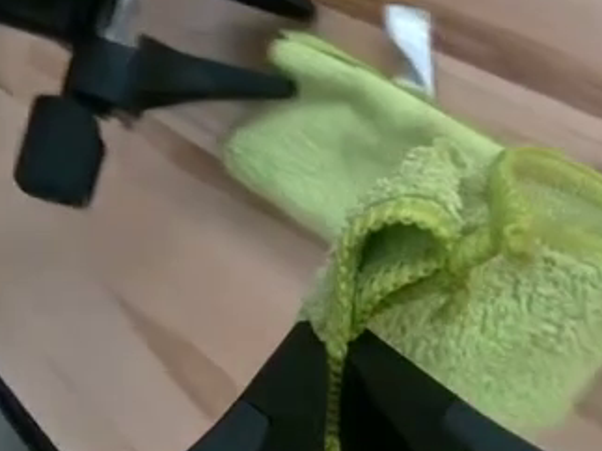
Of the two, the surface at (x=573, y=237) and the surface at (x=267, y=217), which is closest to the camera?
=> the surface at (x=573, y=237)
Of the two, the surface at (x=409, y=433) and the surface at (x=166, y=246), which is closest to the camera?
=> the surface at (x=409, y=433)
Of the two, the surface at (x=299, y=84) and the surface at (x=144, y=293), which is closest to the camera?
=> the surface at (x=299, y=84)
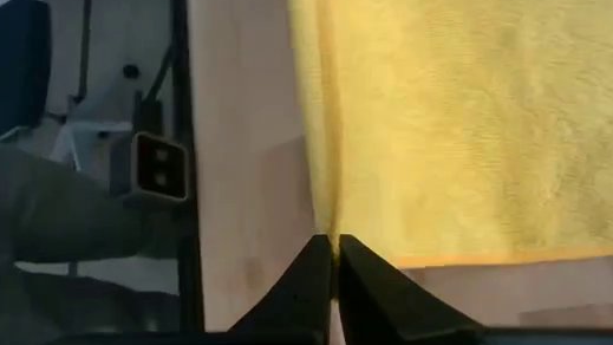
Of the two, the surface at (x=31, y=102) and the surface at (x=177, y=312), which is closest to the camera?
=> the surface at (x=177, y=312)
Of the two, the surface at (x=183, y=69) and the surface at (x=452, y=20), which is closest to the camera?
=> the surface at (x=452, y=20)
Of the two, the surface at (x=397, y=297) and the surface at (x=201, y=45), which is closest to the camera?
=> the surface at (x=397, y=297)
